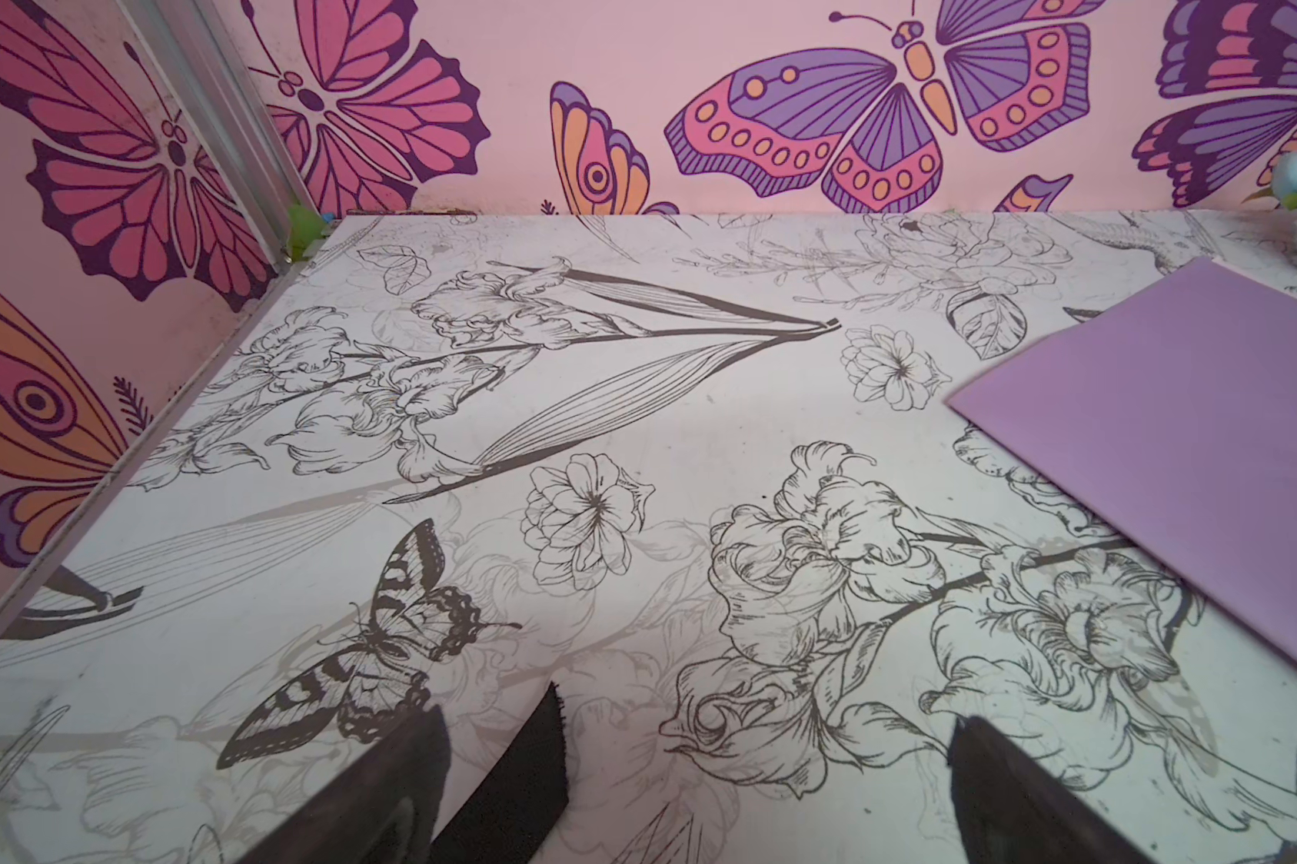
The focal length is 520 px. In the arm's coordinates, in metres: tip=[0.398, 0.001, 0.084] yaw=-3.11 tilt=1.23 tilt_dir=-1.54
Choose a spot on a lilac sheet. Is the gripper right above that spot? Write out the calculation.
Lilac sheet: pixel (1269, 456)
Going straight down, the gripper lands at: (688, 836)
Gap right in the picture ≈ 0.269 m
Gap up in the picture ≈ 0.134 m
Picture right, in the arm's axes = (cos(yaw), sin(yaw)) = (cos(-3.11), sin(-3.11)) = (-1.000, -0.032)
Picture up, in the arm's axes = (-sin(yaw), cos(yaw)) = (0.032, -1.000)
Move = gap right · picture right + gap up · picture up = 0.269 · (-1.000, -0.032) + 0.134 · (0.032, -1.000) = (-0.265, -0.143) m
New position = tip + move = (0.398, 0.001) + (-0.265, -0.143) = (0.133, -0.142) m
Length of the move = √((-0.265)² + (-0.143)²) = 0.301 m
Lined up (within 0.02 m)? 0.301 ≥ 0.02, so no
